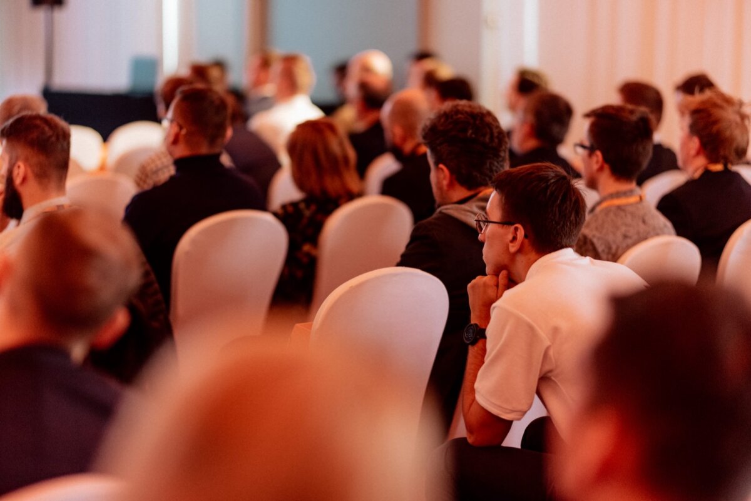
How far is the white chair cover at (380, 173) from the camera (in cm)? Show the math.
Edge pixels: (394, 156), (364, 194)
Real span ≈ 30.8 cm
Span in the image = √((394 - 364)² + (194 - 156)²) = 48 px
Focal length ≈ 1900 px
Depth = focal length × real span / span in the image = 1900 × 30.8 / 48 = 1219.2 cm
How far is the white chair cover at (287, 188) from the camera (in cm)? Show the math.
Edge pixels: (268, 209), (302, 193)
Real span ≈ 22.4 cm
Span in the image = √((302 - 268)² + (209 - 193)²) = 38 px
Depth = focal length × real span / span in the image = 1900 × 22.4 / 38 = 1120.0 cm
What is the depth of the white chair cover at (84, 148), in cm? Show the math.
Edge pixels: (86, 126), (86, 171)
Real span ≈ 30.4 cm
Span in the image = 171 - 126 = 45 px
Depth = focal length × real span / span in the image = 1900 × 30.4 / 45 = 1283.6 cm
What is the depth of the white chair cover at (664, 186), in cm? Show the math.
Edge pixels: (645, 198), (679, 170)
Real span ≈ 23.4 cm
Span in the image = √((679 - 645)² + (198 - 170)²) = 44 px
Depth = focal length × real span / span in the image = 1900 × 23.4 / 44 = 1010.5 cm
